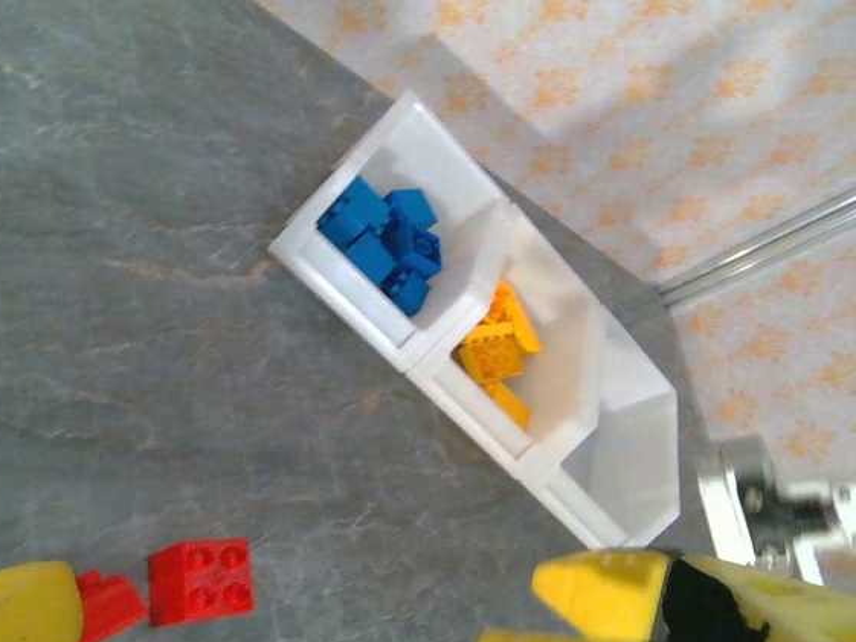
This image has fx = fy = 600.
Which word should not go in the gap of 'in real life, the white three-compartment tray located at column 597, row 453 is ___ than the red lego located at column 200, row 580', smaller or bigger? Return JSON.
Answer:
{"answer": "smaller"}
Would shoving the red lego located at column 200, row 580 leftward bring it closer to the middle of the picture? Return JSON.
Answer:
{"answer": "no"}
